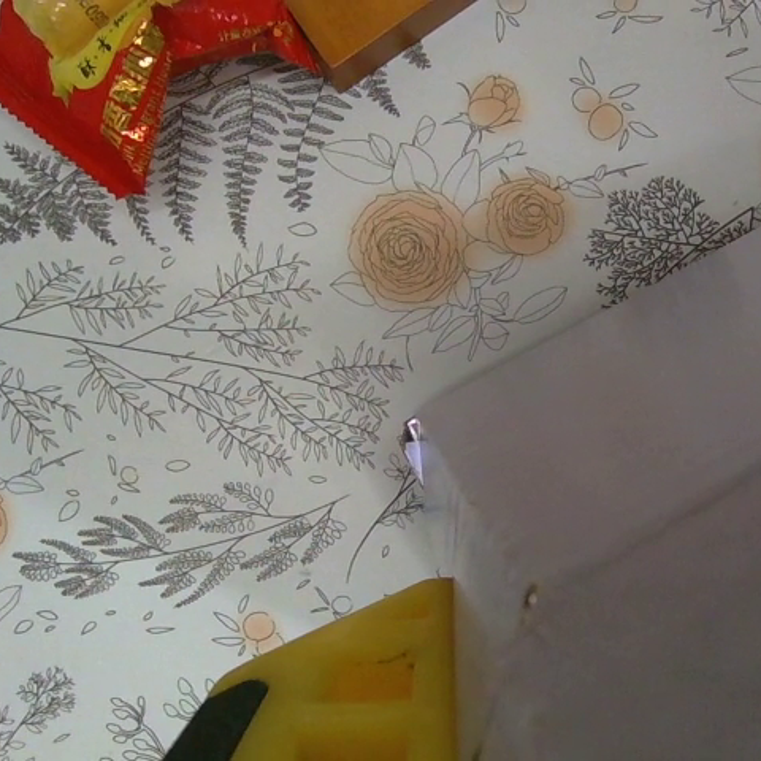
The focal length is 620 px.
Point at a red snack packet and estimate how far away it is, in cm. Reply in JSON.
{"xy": [203, 30], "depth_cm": 17.0}
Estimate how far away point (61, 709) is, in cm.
20.9
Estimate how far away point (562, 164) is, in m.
0.21
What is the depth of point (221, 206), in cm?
20.7
